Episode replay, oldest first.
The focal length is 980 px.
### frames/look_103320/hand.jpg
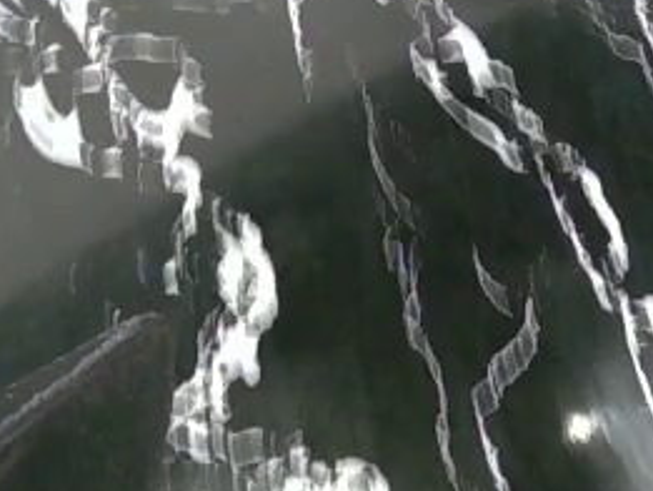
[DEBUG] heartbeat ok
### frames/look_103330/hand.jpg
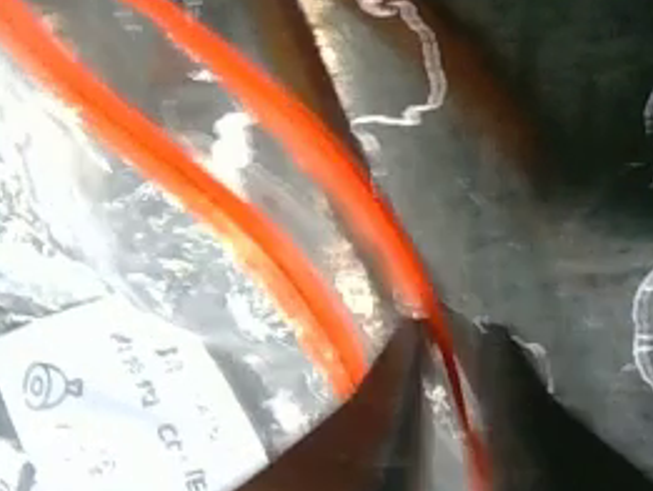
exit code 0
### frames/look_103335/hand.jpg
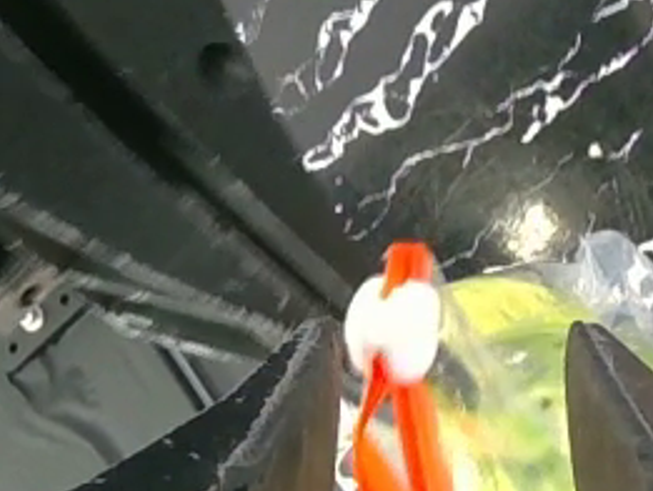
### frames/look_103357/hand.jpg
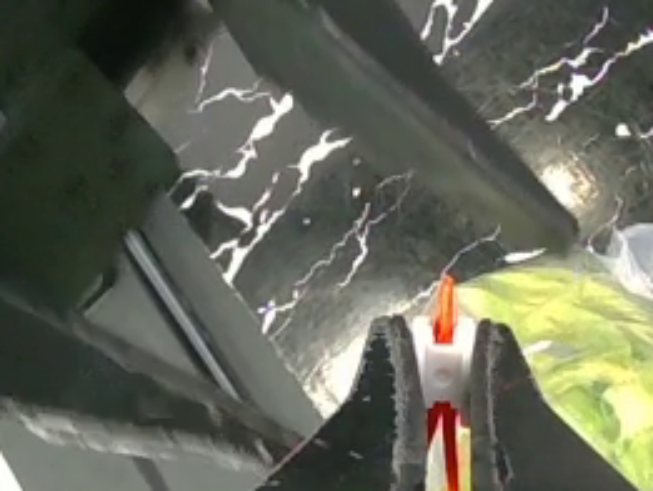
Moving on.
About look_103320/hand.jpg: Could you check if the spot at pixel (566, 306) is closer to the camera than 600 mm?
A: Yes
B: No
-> A
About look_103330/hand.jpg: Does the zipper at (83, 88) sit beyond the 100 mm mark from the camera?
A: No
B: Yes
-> B
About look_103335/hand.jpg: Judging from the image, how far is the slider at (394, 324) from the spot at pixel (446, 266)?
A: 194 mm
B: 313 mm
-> B
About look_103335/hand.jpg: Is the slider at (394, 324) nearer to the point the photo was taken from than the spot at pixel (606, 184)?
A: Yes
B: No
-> A
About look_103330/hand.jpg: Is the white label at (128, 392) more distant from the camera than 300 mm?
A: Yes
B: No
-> B
